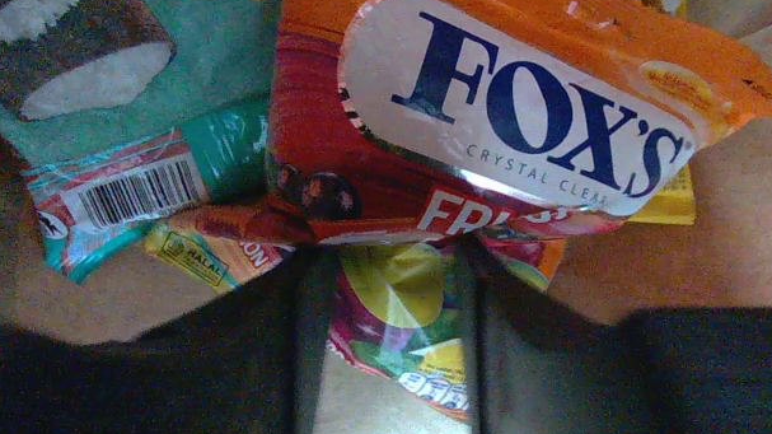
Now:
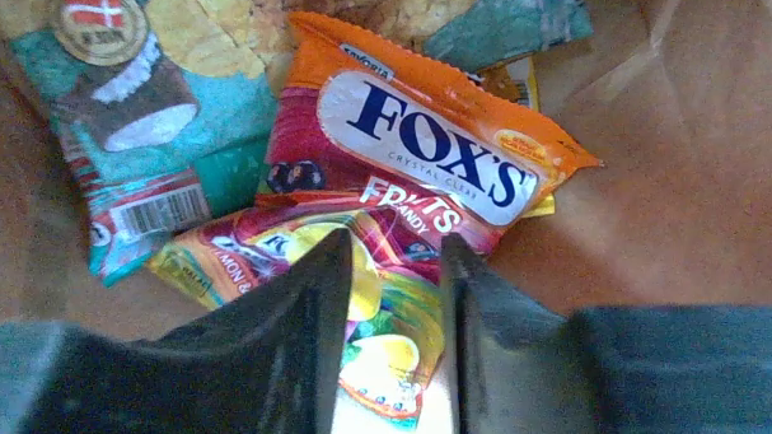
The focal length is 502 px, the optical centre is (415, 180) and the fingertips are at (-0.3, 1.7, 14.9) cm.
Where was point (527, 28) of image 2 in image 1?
out of view
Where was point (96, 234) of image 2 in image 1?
[46, 226]
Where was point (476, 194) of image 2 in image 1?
[607, 196]
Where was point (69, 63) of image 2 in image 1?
out of view
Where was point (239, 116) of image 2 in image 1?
[240, 61]
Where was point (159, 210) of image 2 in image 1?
[134, 192]
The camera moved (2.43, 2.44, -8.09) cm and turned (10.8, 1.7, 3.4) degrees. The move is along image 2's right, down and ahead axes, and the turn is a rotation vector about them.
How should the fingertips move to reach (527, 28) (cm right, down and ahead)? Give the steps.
Same point in image 1: out of view, so can't triangulate
Depth: about 22.5 cm
Right of the camera = (x - centre x) * depth / focal length = (527 - 415) * 22.5 / 502 = 5.0 cm
Down from the camera = (y - centre y) * depth / focal length = (28 - 180) * 22.5 / 502 = -6.8 cm
Offset = (right, down, depth) - fingertips = (5.0, -6.8, 22.5) - (-0.3, 1.7, 14.9) = (5.3, -8.5, 7.6) cm
If I closed now, would that point be between the fingertips? no
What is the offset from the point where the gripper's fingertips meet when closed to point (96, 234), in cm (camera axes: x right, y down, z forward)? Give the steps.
Same point in image 1: (46, 226)
Lens distortion: small
Without the rotation = (46, 226) rotated by (-10.8, -1.7, -3.4) degrees = (13, 351)
Shift in y = 351 - 234 = 117 px
Pixels from centre = 351 - 180 = 171 px
Depth = (focal length * move down - pixels from centre * move ahead) / shift = (502 * 2.44 - 171 * (-8.09)) / 117 = (1224.88 - (-1383.39)) / 117 = 2608.27 / 117 = 22.3 cm
Right of the camera: about -14.4 cm
Down from the camera: about 2.4 cm
Offset = (right, down, depth) - fingertips = (-14.4, 2.4, 22.3) - (-0.3, 1.7, 14.9) = (-14.1, 0.7, 7.4) cm
If I closed now, would that point be between the fingertips? no
